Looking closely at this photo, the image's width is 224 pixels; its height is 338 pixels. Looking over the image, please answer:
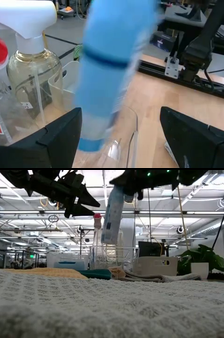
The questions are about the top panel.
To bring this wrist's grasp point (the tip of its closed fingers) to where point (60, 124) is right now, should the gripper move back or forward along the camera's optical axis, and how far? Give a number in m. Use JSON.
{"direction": "back", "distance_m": 0.034}

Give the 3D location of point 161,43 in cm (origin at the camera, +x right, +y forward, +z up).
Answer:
(101.4, 316.9, 84.4)

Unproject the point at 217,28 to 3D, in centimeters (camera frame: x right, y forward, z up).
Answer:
(32.0, 47.0, 17.0)

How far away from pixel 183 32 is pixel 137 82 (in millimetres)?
586

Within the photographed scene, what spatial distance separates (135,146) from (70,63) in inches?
11.51

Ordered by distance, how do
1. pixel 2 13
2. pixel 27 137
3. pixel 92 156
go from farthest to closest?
pixel 92 156, pixel 2 13, pixel 27 137

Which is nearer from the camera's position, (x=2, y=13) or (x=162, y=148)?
(x=2, y=13)

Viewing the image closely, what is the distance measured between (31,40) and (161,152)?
345mm

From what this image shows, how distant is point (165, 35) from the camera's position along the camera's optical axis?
323.6 centimetres

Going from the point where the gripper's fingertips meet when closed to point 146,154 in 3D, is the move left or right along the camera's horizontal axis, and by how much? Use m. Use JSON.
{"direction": "right", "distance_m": 0.072}

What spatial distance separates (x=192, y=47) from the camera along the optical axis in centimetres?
51.3

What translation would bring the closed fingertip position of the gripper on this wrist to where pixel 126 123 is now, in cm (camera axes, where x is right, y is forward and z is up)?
(3.3, 29.6, -8.4)

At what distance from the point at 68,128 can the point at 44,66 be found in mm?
153

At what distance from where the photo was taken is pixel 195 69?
0.560 meters

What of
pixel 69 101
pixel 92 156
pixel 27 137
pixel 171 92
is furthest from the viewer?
pixel 171 92

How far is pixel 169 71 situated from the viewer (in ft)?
2.035

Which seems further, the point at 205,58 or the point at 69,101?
the point at 205,58

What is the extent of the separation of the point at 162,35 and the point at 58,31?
7.213 feet

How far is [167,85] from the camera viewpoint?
57.5 centimetres

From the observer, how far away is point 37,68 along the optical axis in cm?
19.8

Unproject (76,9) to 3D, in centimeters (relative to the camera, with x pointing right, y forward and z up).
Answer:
(-91.4, 387.6, 192.3)

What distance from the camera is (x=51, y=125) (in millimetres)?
75

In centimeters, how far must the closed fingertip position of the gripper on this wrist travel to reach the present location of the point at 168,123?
3.3

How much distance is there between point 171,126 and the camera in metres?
0.092

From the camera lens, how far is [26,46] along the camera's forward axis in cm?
18.1

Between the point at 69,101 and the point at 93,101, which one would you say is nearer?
the point at 93,101

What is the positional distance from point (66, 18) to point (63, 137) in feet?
14.079
